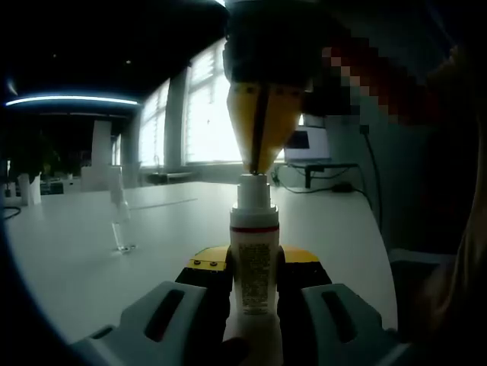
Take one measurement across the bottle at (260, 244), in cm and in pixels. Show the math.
Actual span ~ 2.7 cm
Edges: (230, 244), (278, 244)
Apparent span = 278 - 230 = 48 px
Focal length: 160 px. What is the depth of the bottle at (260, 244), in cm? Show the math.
Distance = focal length * actual span / apparent span = 160 * 2.7 / 48 = 9.0 cm
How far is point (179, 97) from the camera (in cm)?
229.2
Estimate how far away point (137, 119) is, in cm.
342.6
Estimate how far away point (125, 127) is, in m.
3.774
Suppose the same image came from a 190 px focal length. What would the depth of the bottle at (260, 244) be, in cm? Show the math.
Distance = focal length * actual span / apparent span = 190 * 2.7 / 48 = 10.7 cm
